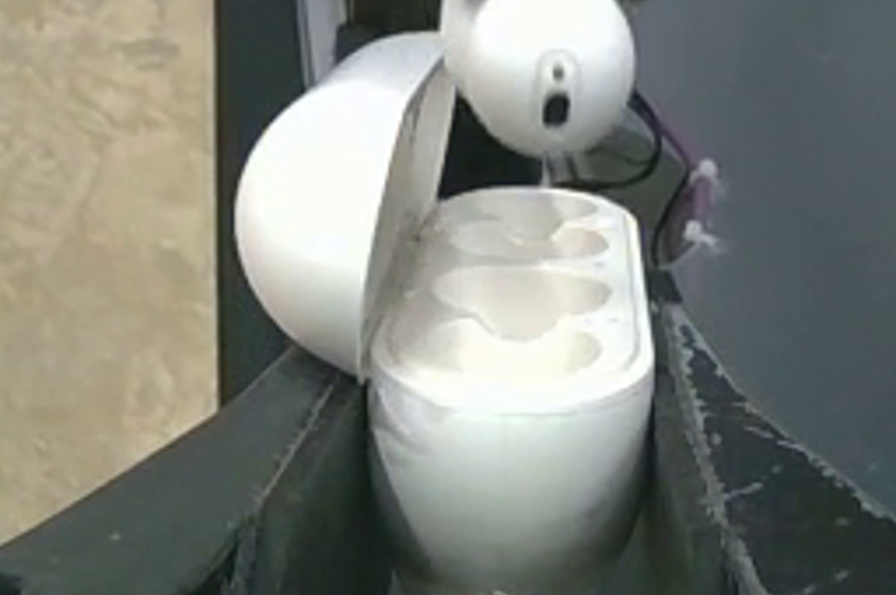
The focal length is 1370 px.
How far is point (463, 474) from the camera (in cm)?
10.6
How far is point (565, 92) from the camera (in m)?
0.104
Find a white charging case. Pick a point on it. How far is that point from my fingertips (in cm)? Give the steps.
Where the fingertips would meet: pixel (517, 331), depth ≈ 14.8 cm
White charging case: pixel (488, 313), depth ≈ 11.7 cm
Ahead = object depth - fingertip depth = 11.7 - 14.8 = -3.1 cm
Right of the fingertips ≈ -0.1 cm
Down from the fingertips ≈ -0.7 cm
Distance = sqrt(ahead^2 + right^2 + down^2) = sqrt((-3.1)^2 + (-0.1)^2 + (-0.7)^2) = 3.2 cm
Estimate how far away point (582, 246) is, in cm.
13.1
